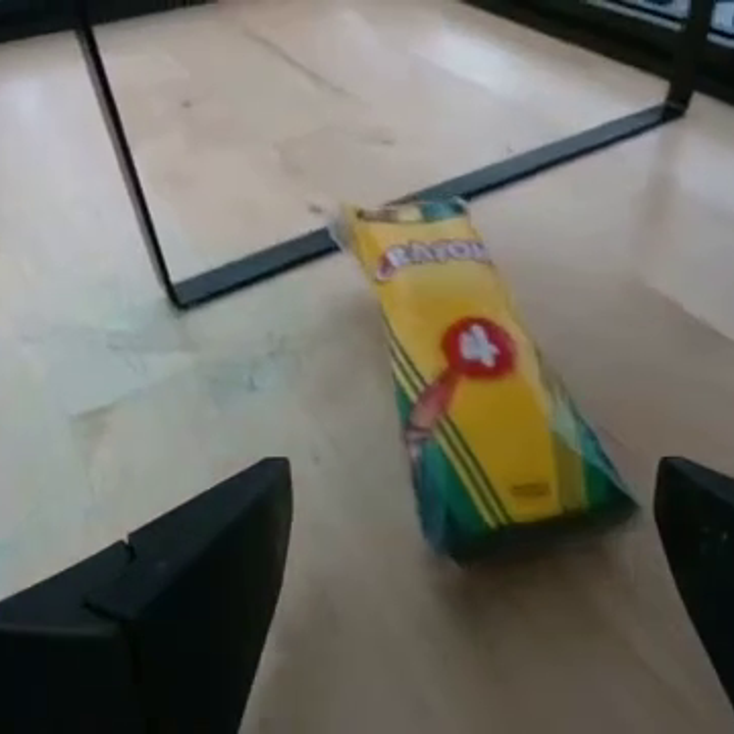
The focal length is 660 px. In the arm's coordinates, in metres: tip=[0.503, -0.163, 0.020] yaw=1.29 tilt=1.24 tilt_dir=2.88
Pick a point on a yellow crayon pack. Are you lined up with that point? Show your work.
Yellow crayon pack: at (478, 378)
Where the gripper would land if lowered vertically: (472, 482)
Offset right in the picture ≈ 0.003 m
Offset up in the picture ≈ 0.020 m
Picture right, in the arm's axes = (cos(yaw), sin(yaw)) = (cos(1.29), sin(1.29)) = (0.277, 0.961)
Picture up, in the arm's axes = (-sin(yaw), cos(yaw)) = (-0.961, 0.277)
Move = offset right · picture right + offset up · picture up = 0.003 · (0.277, 0.961) + 0.020 · (-0.961, 0.277) = (-0.018, 0.008) m
Goal = tip + move = (0.503, -0.163) + (-0.018, 0.008) = (0.485, -0.155) m
Length of the move = √((-0.018)² + 0.008²) = 0.01970 m
Lined up (within 0.02 m)? 0.01970 < 0.02, so yes
